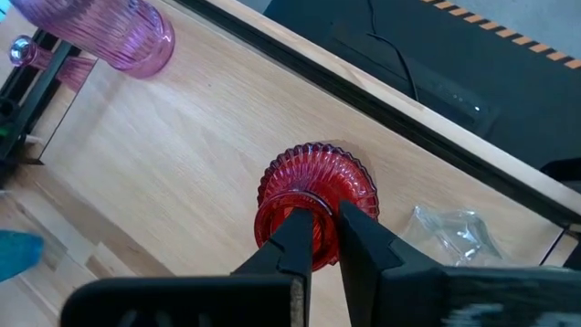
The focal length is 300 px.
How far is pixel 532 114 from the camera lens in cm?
102.9

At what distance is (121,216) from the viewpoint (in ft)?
0.884

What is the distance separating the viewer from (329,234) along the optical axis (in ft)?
0.335

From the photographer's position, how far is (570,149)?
0.989m

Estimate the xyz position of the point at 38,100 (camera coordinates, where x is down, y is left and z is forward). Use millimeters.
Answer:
(-104, 413, 489)

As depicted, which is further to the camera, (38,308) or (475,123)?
(475,123)

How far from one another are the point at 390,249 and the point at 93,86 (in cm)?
32.3

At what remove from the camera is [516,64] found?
41.91 inches

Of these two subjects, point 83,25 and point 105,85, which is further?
point 105,85

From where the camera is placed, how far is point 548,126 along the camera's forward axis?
3.321 ft

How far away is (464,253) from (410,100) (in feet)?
0.707

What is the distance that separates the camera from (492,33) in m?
1.099

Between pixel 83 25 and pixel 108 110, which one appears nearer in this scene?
pixel 83 25

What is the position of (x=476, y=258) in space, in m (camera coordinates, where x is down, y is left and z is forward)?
(0.065, -0.128, 0.200)

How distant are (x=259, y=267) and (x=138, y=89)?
0.271 meters

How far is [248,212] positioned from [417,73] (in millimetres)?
628

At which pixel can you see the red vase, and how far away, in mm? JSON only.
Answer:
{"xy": [313, 185], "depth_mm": 118}

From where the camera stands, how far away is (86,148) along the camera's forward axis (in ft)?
0.937
